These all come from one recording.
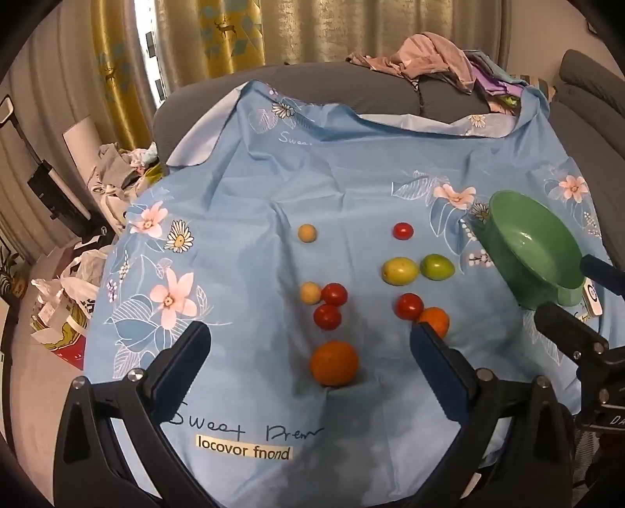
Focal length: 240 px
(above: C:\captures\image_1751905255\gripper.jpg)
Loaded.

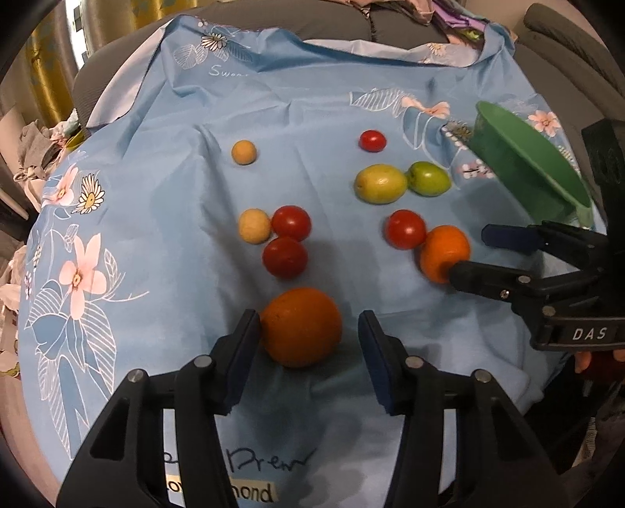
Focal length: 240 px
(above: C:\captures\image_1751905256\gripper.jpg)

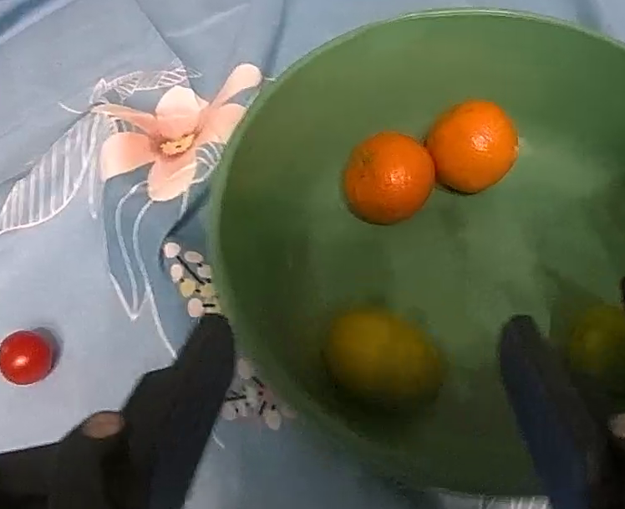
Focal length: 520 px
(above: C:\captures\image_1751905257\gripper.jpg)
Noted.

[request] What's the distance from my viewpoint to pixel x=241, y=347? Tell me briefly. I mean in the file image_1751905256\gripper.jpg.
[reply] Looking through the camera, pixel x=241, y=347 is about 84 mm away.
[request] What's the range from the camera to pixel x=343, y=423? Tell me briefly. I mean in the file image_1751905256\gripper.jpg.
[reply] The range from the camera to pixel x=343, y=423 is 97 mm.
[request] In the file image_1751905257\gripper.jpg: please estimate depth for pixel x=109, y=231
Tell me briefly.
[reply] The camera sees pixel x=109, y=231 at a depth of 245 mm.
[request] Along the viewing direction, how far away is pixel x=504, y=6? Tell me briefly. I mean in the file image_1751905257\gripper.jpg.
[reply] The z-distance from the camera to pixel x=504, y=6 is 335 mm.
